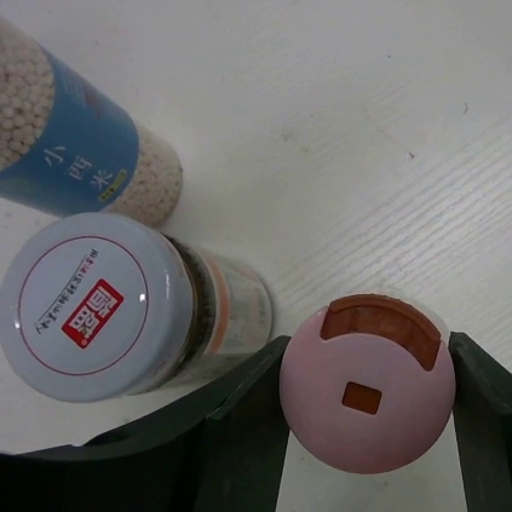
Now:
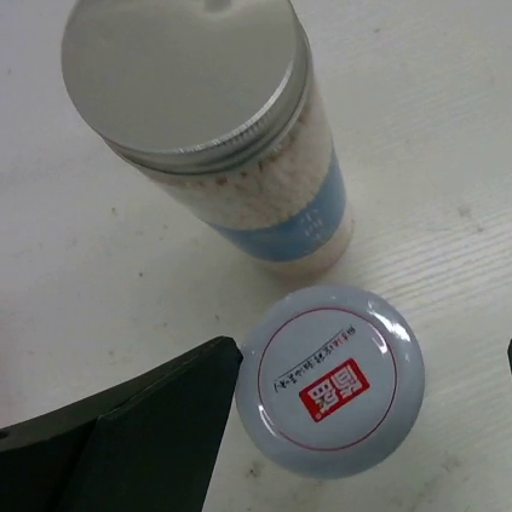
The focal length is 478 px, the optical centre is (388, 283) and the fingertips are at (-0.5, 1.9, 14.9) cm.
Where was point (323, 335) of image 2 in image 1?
[72, 264]
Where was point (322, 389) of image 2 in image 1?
[81, 316]
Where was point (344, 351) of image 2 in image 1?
[93, 274]
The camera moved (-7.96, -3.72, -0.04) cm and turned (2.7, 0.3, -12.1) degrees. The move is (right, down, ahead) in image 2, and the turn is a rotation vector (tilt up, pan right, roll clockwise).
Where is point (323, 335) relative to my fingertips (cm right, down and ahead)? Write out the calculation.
Same point in image 1: (72, 264)
Lens distortion: small
Corrected for the turn = (72, 264) rotated by (-2.7, -0.3, 12.1) degrees = (78, 220)
Parallax in x = 78 - 323 = -245 px
Pixels from centre = 78 - 388 = -310 px
Depth = (focal length * move right - pixels from centre * move ahead) / parallax = (478 * (-7.96) - (-310) * (-0.04)) / (-245) = (-3804.88 - 12.4) / (-245) = -3817.28 / (-245) = 15.6 cm
Right of the camera = (x - centre x) * depth / focal length = (323 - 388) * 15.6 / 478 = -2.1 cm
Down from the camera = (y - centre y) * depth / focal length = (335 - 283) * 15.6 / 478 = 1.7 cm
Offset = (right, down, depth) - fingertips = (-2.1, 1.7, 15.6) - (-0.5, 1.9, 14.9) = (-1.6, -0.2, 0.7) cm
Between the fingers? maybe
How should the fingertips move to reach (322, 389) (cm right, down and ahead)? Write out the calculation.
Same point in image 1: (81, 316)
Lens distortion: small
Corrected for the turn = (81, 316) rotated by (-2.7, -0.3, 12.1) degrees = (75, 273)
Parallax in x = 75 - 322 = -247 px
Pixels from centre = 75 - 388 = -313 px
Depth = (focal length * move right - pixels from centre * move ahead) / parallax = (478 * (-7.96) - (-313) * (-0.04)) / (-247) = (-3804.88 - 12.52) / (-247) = -3817.4 / (-247) = 15.5 cm
Right of the camera = (x - centre x) * depth / focal length = (322 - 388) * 15.5 / 478 = -2.1 cm
Down from the camera = (y - centre y) * depth / focal length = (389 - 283) * 15.5 / 478 = 3.4 cm
Offset = (right, down, depth) - fingertips = (-2.1, 3.4, 15.5) - (-0.5, 1.9, 14.9) = (-1.6, 1.5, 0.6) cm
Between the fingers? maybe
